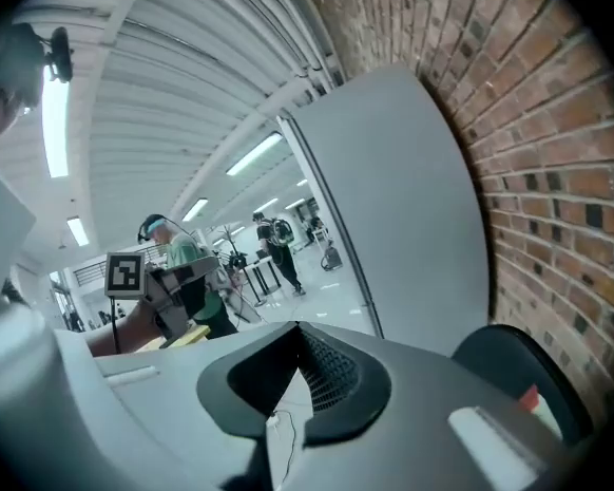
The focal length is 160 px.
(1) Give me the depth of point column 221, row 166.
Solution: 2.58 meters
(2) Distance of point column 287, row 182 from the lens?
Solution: 3.85 meters
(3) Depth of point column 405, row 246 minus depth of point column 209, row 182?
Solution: -2.34 meters
